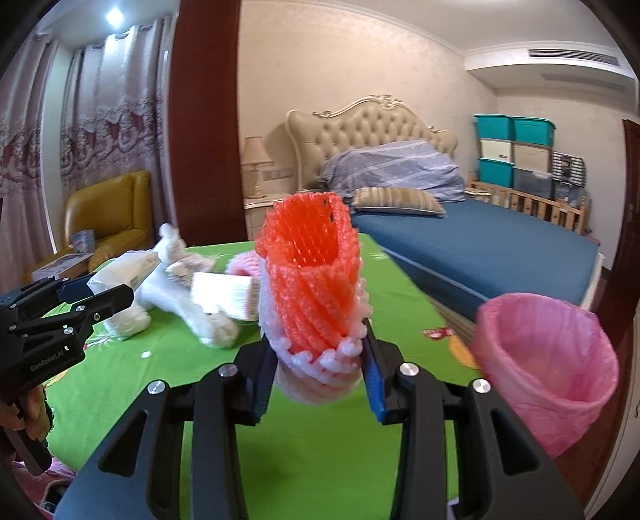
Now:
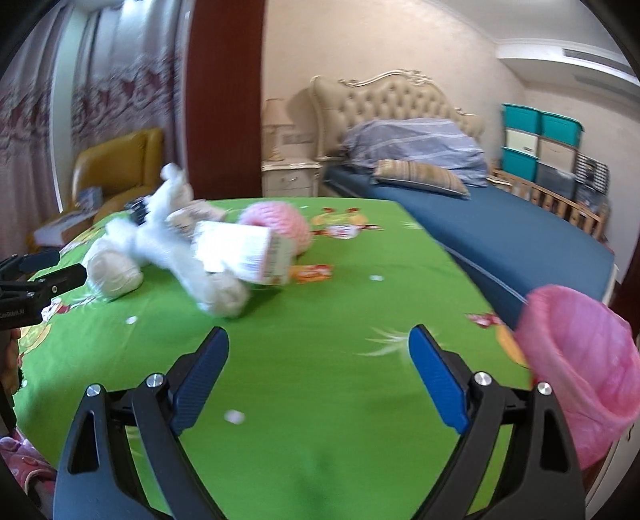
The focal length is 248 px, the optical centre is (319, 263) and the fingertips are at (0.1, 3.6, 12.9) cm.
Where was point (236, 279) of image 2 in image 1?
[228, 318]
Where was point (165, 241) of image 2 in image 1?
[167, 288]
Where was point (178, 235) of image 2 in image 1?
[178, 283]
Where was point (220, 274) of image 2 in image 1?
[216, 315]
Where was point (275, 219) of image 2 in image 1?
[256, 266]
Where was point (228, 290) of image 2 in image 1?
[224, 327]
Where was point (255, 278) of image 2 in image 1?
[243, 316]
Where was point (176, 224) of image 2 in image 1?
[175, 274]
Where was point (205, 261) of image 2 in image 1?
[203, 305]
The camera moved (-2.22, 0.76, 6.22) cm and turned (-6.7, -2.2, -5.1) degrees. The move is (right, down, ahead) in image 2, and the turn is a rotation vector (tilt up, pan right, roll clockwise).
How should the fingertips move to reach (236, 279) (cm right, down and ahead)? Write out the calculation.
Same point in image 1: (228, 318)
Lens distortion: small
Without the rotation = (228, 318) rotated by (6.7, 2.2, 5.1) degrees = (237, 280)
Parallax in x = 237 - 236 = 1 px, too small to triangulate
Depth: about 20.8 cm
Right of the camera: about -7.3 cm
Down from the camera: about 1.4 cm
From the fingertips = (right, down, depth) - fingertips = (-7.3, 1.4, 20.8) - (0.1, 3.6, 12.9) = (-7.4, -2.2, 7.9) cm
Would the fingertips close on that exact spot? no
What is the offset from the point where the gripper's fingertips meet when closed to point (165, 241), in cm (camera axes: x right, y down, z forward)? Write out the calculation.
Same point in image 1: (167, 288)
Lens distortion: too large to triangulate
Depth: about 25.9 cm
Right of the camera: about -18.8 cm
Down from the camera: about -2.7 cm
From the fingertips = (right, down, depth) - fingertips = (-18.8, -2.7, 25.9) - (0.1, 3.6, 12.9) = (-18.9, -6.3, 13.0) cm
Would the fingertips close on that exact spot? no
